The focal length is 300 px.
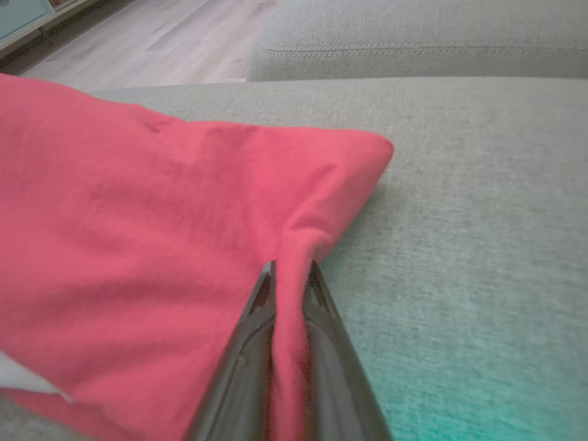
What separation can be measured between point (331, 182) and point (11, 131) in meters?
0.131

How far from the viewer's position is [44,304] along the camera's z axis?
0.280 ft

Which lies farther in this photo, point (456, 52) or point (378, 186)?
point (456, 52)

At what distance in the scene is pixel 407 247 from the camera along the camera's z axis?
0.112 m

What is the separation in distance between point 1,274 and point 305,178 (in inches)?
4.17

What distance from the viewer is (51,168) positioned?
11.2 centimetres

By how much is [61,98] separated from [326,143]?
0.115 meters

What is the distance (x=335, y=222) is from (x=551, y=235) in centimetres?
7.9

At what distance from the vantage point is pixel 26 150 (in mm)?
116

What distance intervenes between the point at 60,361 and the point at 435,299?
0.115 metres

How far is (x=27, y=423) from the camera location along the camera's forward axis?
90 millimetres

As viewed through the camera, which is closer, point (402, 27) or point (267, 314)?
point (267, 314)

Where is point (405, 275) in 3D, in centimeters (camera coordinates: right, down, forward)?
(3.9, 1.9, 10.5)

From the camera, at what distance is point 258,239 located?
0.110 metres

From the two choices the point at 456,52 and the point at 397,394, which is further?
the point at 456,52

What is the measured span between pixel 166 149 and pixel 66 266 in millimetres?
58

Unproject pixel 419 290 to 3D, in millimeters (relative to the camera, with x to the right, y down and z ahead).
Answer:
(42, 24, 100)

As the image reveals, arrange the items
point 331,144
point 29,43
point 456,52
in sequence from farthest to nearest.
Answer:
point 29,43
point 456,52
point 331,144

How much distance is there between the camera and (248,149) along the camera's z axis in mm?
130

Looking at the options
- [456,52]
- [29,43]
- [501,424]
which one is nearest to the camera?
[501,424]

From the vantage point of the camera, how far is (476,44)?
12.78 inches

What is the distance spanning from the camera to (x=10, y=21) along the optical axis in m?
1.510

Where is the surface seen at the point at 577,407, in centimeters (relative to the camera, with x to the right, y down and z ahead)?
(7.4, 4.9, 7.3)
